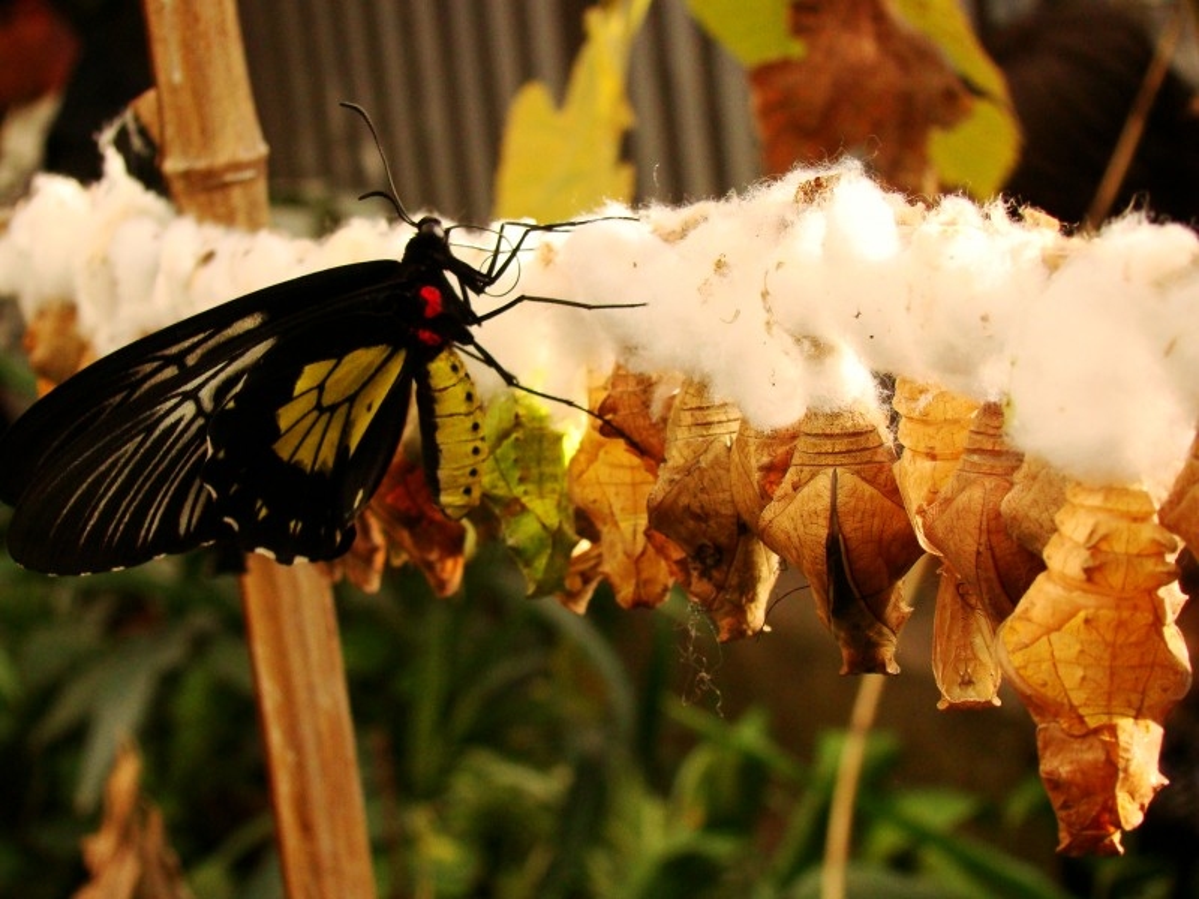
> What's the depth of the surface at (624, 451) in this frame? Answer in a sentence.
The depth of the surface at (624, 451) is 12.2 inches.
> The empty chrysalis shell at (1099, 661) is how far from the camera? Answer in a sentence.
The empty chrysalis shell at (1099, 661) lies at roughly 9.5 inches from the camera.
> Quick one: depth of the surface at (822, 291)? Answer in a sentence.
The surface at (822, 291) is at a depth of 10.3 inches.
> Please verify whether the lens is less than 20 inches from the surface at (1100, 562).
yes
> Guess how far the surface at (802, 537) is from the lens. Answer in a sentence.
Seen from the camera, the surface at (802, 537) lies at a depth of 10.5 inches.
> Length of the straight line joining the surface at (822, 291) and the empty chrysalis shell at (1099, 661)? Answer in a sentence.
The distance of the surface at (822, 291) from the empty chrysalis shell at (1099, 661) is about 2.4 inches.
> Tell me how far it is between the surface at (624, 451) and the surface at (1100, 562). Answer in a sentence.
In the real scene, the surface at (624, 451) and the surface at (1100, 562) are separated by 3.6 inches, point to point.
